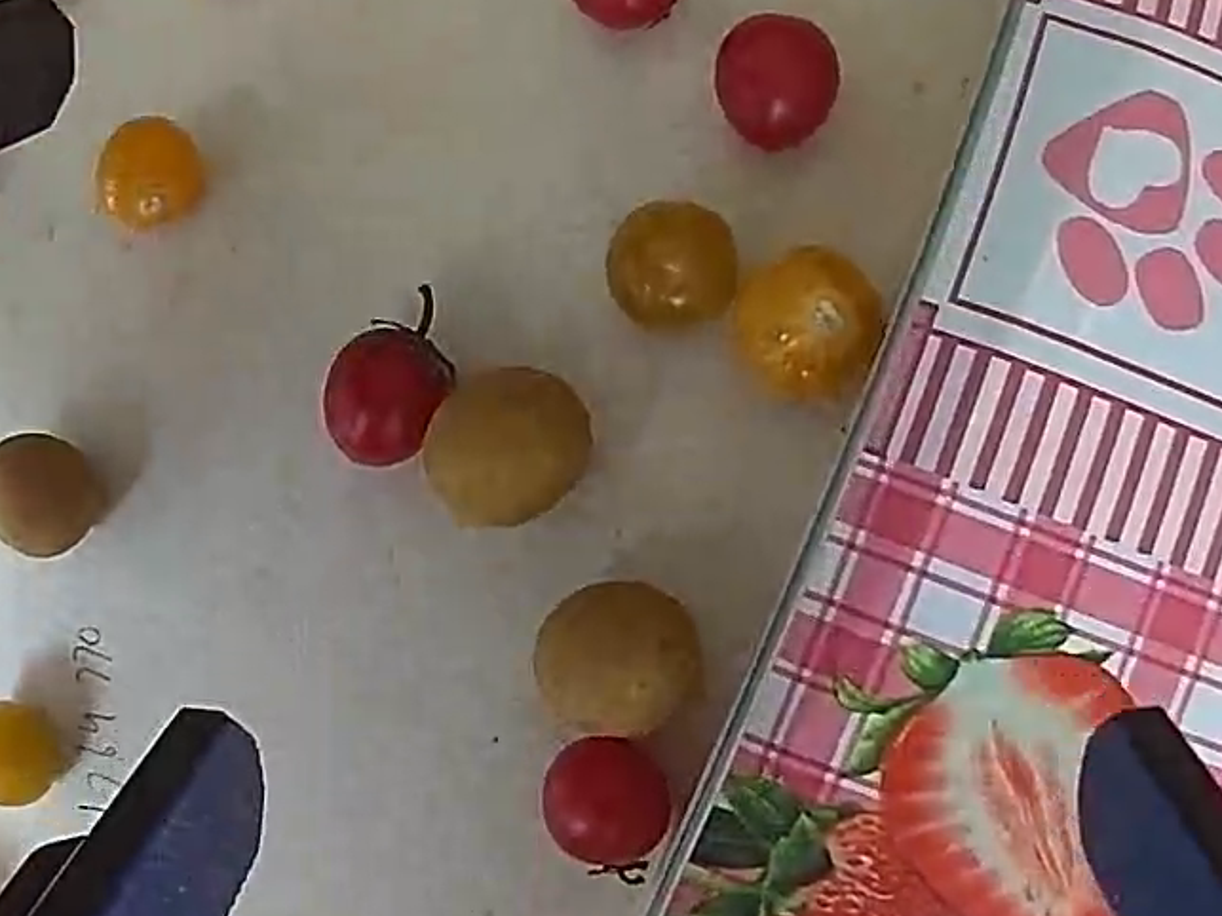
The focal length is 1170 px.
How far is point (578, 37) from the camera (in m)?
0.217
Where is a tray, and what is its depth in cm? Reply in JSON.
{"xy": [405, 107], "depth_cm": 22.0}
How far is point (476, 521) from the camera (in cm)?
19.1
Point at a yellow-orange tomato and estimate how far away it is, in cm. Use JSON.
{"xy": [806, 322], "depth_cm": 18.4}
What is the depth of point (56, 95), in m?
0.136
